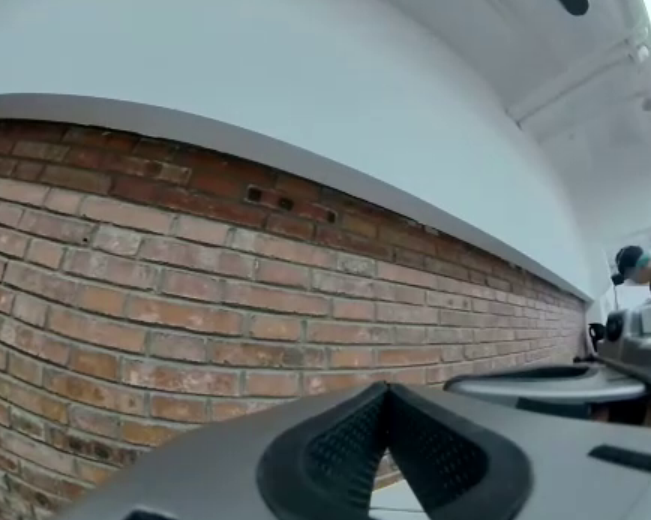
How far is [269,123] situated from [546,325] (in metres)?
1.713

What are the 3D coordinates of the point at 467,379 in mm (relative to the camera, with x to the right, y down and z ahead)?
(76, 68, 100)

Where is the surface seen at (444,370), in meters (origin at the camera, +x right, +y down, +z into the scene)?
(0.360, 0.353, 0.594)

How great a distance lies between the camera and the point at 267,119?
444 mm

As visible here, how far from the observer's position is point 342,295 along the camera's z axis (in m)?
0.553

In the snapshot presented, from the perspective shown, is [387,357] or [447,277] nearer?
[387,357]

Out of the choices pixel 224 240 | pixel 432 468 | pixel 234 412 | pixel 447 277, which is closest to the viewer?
pixel 432 468

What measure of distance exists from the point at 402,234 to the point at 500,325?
0.622 metres

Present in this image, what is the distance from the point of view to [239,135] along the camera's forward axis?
44.0 centimetres

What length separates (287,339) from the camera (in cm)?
48.0

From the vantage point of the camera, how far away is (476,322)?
0.703 meters

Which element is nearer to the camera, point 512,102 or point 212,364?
point 212,364

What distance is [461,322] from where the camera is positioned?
0.673m

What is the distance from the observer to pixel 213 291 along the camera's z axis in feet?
1.508

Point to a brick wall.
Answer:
(128, 294)

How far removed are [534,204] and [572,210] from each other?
1.663 m

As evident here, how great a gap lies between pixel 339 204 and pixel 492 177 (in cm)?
73.3

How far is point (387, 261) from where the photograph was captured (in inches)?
24.78
